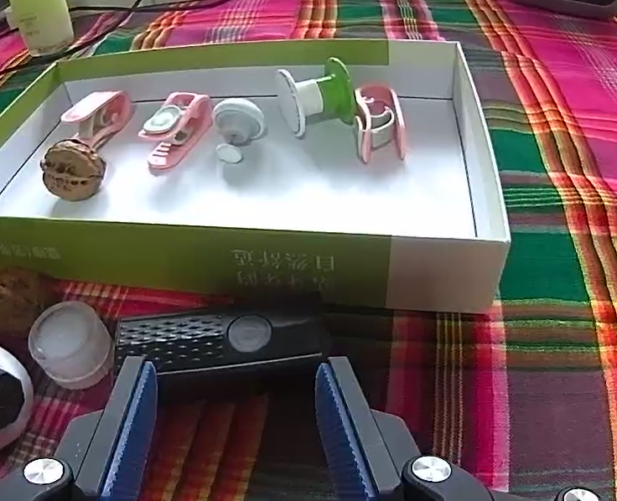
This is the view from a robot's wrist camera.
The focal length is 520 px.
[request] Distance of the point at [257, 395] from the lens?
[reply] 16.0 centimetres.
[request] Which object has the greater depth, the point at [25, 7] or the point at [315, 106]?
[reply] The point at [25, 7].
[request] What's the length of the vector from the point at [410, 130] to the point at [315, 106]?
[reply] 5.0 centimetres.
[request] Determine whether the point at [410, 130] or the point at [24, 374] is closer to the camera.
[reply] The point at [24, 374].
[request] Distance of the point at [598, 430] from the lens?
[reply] 13.9 centimetres.
